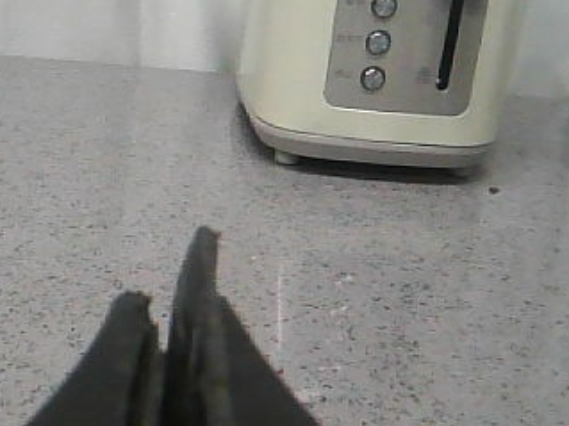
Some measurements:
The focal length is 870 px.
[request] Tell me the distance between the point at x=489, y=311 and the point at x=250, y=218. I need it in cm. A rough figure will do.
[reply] 13
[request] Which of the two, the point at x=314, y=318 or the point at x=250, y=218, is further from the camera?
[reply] point at x=250, y=218
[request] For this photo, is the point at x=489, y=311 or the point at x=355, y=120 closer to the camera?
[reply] point at x=489, y=311
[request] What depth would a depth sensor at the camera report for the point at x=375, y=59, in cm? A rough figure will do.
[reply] 50
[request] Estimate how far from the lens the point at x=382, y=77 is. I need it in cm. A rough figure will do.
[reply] 50
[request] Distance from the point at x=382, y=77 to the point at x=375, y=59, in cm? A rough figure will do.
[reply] 1
